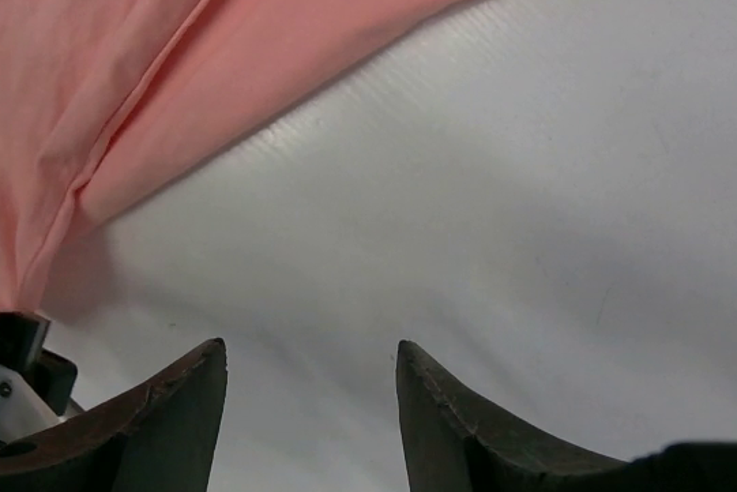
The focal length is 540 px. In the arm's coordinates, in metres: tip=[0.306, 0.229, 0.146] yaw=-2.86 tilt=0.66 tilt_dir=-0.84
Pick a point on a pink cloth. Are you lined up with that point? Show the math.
Pink cloth: pixel (82, 82)
Where the gripper would land if lowered vertically: (404, 250)
Offset right in the image ≈ -0.176 m
Offset up in the image ≈ 0.083 m
Image right, in the arm's axes = (cos(yaw), sin(yaw)) = (cos(-2.86), sin(-2.86)) = (-0.961, -0.278)
Image up, in the arm's axes = (-sin(yaw), cos(yaw)) = (0.278, -0.961)
Move = offset right × image right + offset up × image up = -0.176 × (-0.961, -0.278) + 0.083 × (0.278, -0.961) = (0.192, -0.031) m
Goal = tip + move = (0.306, 0.229) + (0.192, -0.031) = (0.498, 0.198) m
Distance to move = √(0.192² + (-0.031)²) = 0.194 m
Lined up (within 0.02 m)? 0.194 ≥ 0.02, so no
